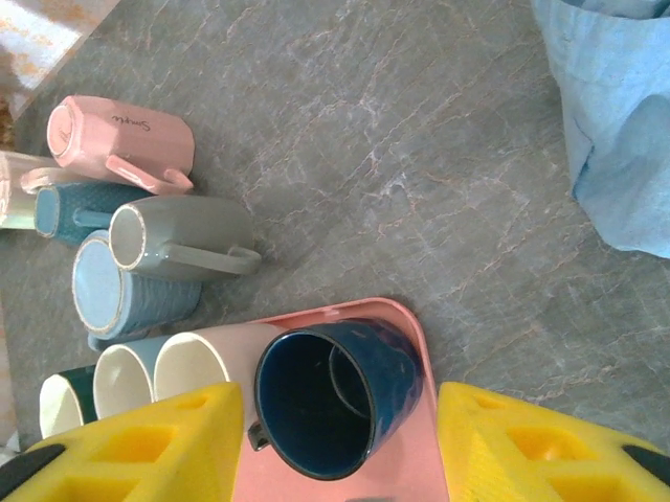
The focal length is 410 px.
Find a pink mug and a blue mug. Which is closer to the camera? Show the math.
Pink mug: pixel (101, 138), depth ≈ 35.8 cm
Blue mug: pixel (338, 384), depth ≈ 32.2 cm
Depths: 32.2 < 35.8
Answer: blue mug
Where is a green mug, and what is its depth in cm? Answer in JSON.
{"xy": [66, 392], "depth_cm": 35.0}
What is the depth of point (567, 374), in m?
0.248
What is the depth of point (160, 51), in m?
0.467
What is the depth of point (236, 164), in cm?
40.0
